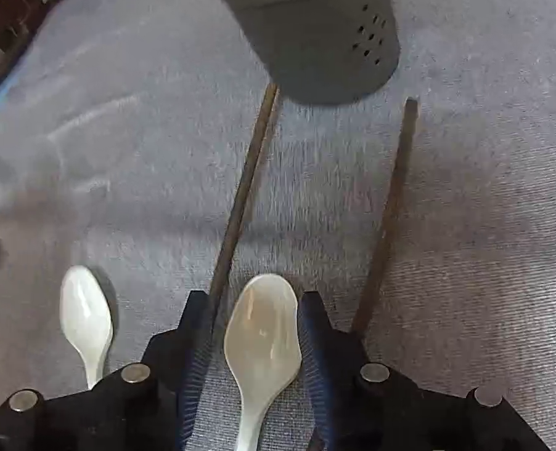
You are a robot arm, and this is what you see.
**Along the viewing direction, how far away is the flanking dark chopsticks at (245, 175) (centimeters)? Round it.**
I'd estimate 19 cm.

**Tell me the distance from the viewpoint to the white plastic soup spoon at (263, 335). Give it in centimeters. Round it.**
Around 15 cm.

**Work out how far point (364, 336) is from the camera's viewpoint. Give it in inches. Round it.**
Approximately 5 in.

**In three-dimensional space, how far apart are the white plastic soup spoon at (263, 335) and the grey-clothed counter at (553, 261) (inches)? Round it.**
That's roughly 5 in.

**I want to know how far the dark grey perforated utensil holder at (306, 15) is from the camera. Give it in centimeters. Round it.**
About 14 cm.

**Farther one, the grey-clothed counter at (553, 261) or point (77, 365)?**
Point (77, 365) is further away.

